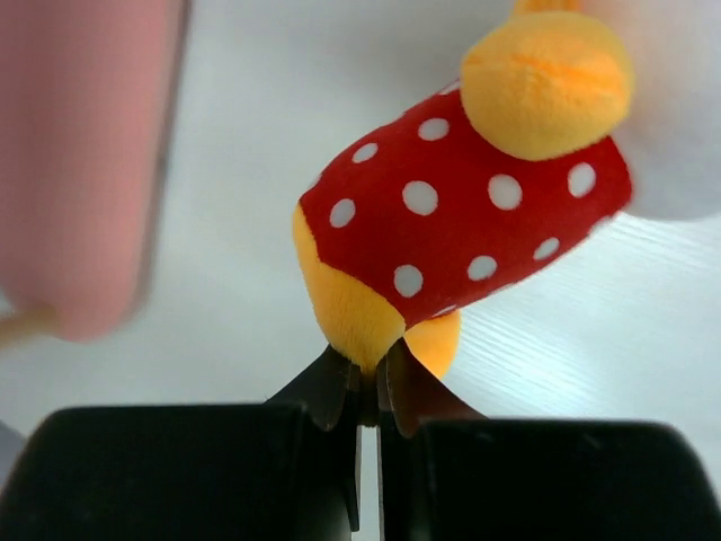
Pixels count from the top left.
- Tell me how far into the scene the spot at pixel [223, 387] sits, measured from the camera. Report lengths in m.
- 0.380 m.
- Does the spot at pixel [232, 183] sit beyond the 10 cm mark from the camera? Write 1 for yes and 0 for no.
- 1
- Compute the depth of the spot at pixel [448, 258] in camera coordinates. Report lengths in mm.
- 103 mm.
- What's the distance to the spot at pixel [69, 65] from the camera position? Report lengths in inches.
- 12.2 in.
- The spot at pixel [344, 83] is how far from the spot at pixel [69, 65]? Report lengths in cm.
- 20.2 cm.
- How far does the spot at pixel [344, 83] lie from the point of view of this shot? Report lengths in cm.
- 27.9 cm.
